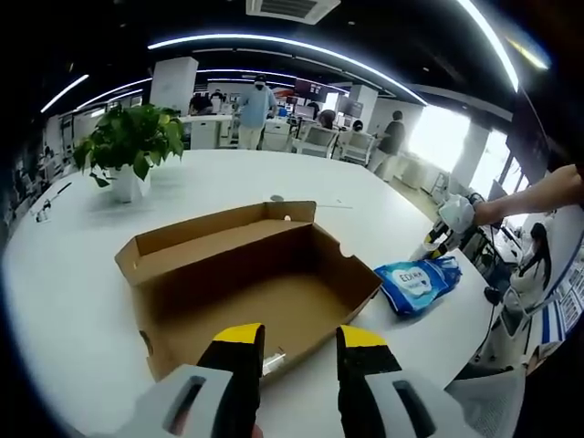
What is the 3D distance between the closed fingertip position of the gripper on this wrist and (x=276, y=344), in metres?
0.147

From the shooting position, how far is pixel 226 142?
8.951 ft

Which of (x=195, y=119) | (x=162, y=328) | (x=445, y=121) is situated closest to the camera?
(x=162, y=328)

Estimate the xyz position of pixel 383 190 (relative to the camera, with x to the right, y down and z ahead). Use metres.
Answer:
(0.407, -0.232, 0.866)

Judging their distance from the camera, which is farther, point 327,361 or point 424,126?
point 424,126

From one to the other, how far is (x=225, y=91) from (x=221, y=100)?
3.649 feet

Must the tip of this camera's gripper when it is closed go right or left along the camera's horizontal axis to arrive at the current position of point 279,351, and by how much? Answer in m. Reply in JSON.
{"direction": "left", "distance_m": 0.026}

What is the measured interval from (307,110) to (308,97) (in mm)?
245

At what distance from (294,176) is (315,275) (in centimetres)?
49.4

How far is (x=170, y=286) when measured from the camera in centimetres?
19.5

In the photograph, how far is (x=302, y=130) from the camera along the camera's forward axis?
2519mm

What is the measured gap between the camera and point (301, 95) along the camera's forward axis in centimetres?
239.2

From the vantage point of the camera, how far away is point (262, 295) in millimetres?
293

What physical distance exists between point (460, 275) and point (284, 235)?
1.556ft

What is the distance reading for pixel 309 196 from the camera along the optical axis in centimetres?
61.3

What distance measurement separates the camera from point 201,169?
0.643m

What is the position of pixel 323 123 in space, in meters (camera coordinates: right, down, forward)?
(0.278, -1.402, 2.063)

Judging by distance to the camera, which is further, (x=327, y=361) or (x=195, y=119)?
(x=195, y=119)

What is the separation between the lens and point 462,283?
0.421 meters

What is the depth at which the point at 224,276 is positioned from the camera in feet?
0.835

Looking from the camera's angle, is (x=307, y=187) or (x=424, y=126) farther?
(x=424, y=126)

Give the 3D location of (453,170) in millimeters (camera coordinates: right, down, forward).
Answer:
(3440, -1521, 3137)

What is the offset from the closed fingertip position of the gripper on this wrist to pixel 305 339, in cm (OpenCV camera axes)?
(0.9, 9.5, 12.1)

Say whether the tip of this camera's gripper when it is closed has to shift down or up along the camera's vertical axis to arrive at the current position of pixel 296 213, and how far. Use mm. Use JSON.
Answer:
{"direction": "up", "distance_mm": 94}

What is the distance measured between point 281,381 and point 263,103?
2769mm

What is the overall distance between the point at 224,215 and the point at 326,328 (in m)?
0.285

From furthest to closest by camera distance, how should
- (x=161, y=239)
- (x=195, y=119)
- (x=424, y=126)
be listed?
1. (x=424, y=126)
2. (x=195, y=119)
3. (x=161, y=239)
